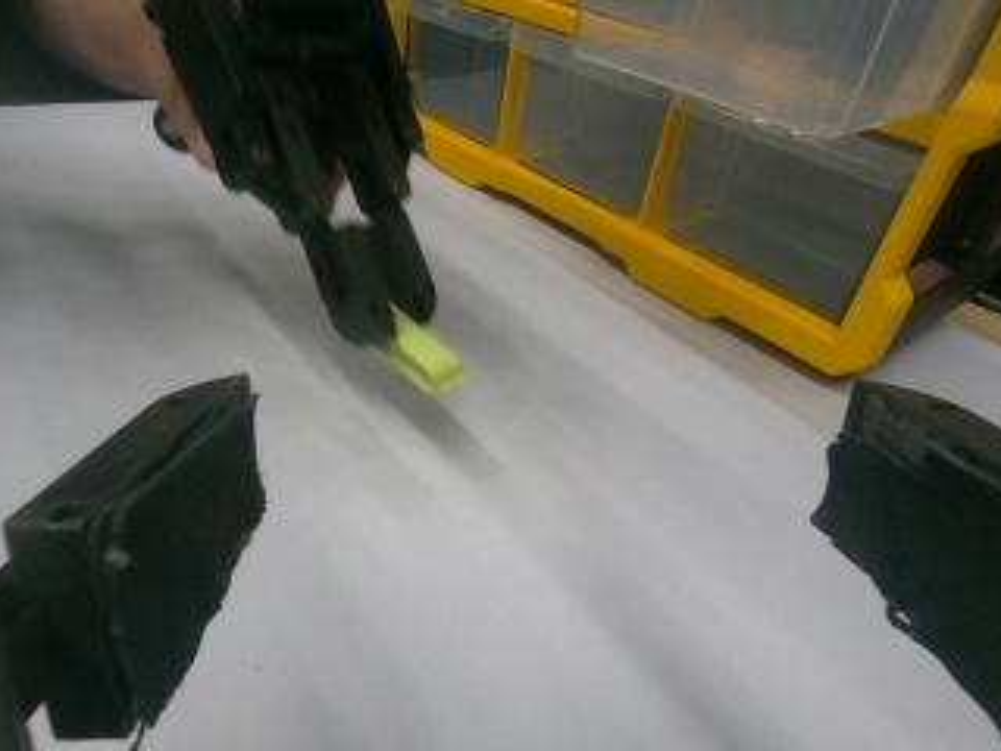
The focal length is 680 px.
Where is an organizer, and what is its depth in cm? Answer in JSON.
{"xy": [824, 67], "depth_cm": 20.2}
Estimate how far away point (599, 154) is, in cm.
38.6
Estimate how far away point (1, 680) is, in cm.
5.3
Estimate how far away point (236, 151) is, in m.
0.202
